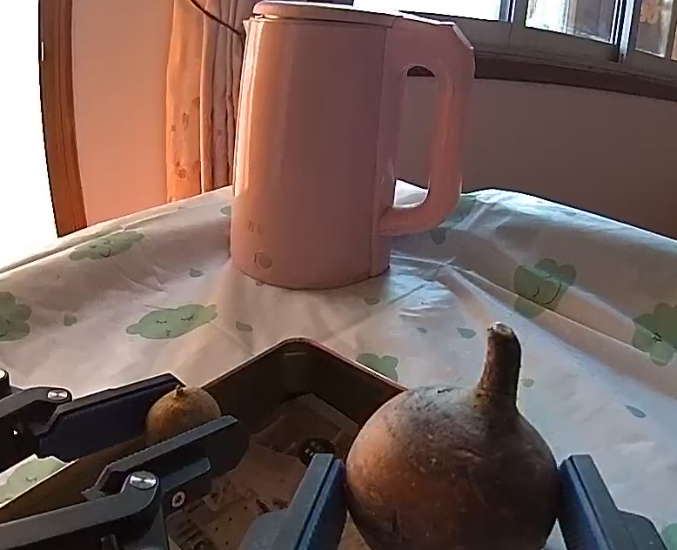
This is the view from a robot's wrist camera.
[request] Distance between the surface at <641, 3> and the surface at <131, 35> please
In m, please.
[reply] 1.609 m.
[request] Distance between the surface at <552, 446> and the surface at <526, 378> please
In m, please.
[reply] 0.057 m.
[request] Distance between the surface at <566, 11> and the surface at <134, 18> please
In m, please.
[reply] 1.246 m.
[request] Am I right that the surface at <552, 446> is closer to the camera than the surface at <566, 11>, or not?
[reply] Yes.
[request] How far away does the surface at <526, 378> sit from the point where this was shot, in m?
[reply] 0.311 m.
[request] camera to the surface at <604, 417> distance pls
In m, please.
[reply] 0.268 m.
